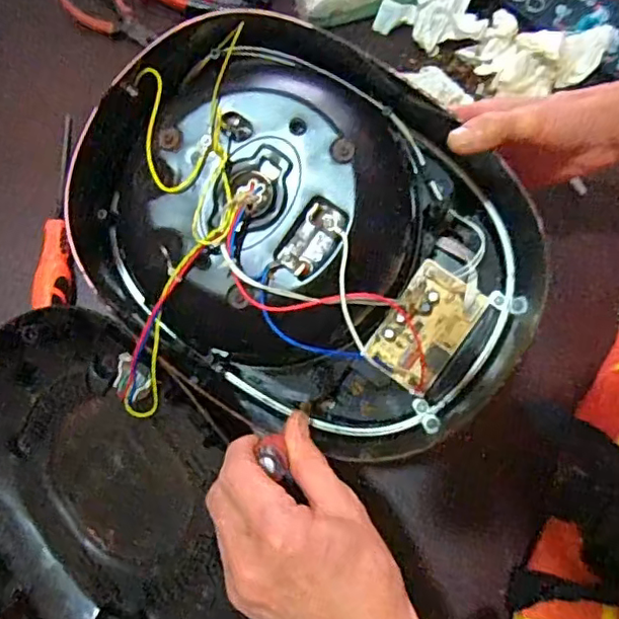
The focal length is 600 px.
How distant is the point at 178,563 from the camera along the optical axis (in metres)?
0.503

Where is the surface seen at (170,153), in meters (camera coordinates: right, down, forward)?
(-0.096, -0.108, 0.406)

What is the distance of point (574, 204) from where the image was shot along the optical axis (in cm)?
59.2

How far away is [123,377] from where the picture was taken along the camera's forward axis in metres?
0.480

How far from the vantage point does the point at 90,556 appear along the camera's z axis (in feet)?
1.728

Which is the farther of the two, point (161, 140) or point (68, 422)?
point (68, 422)

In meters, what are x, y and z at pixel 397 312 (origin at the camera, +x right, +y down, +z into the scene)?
(0.071, 0.002, 0.488)

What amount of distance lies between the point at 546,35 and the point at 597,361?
1.089 ft

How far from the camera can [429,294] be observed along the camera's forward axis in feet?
1.592

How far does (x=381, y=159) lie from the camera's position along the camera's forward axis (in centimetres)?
48.8

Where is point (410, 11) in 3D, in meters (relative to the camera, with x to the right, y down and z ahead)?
(0.106, -0.314, 0.620)

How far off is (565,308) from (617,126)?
234mm

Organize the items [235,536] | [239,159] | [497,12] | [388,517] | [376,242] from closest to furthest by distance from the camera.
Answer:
[235,536] < [239,159] < [376,242] < [388,517] < [497,12]

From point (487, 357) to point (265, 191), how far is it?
9.63 inches

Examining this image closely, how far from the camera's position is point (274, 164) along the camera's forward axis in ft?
1.304

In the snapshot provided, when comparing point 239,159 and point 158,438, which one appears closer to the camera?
point 239,159

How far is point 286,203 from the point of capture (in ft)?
1.301

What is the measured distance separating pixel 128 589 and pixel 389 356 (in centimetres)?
29.9

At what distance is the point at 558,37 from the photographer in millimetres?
606

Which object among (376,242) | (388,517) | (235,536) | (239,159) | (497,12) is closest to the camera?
(235,536)

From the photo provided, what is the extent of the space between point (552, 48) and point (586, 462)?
0.414 meters

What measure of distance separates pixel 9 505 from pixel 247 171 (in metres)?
0.373

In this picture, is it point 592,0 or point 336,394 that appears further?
point 592,0
